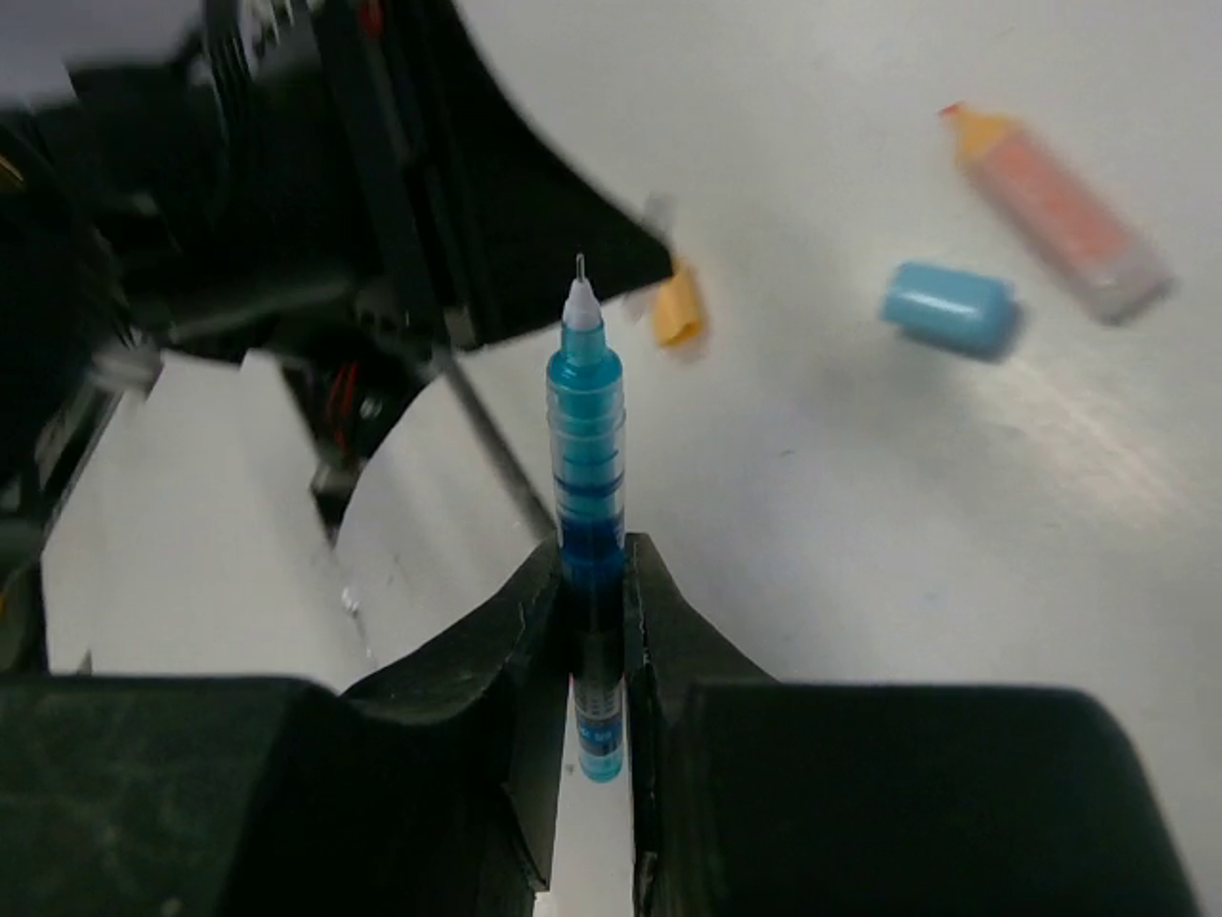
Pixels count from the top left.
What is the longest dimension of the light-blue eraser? About 1.8 in
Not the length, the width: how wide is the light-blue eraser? About 1.0 in
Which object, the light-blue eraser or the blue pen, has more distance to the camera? The light-blue eraser
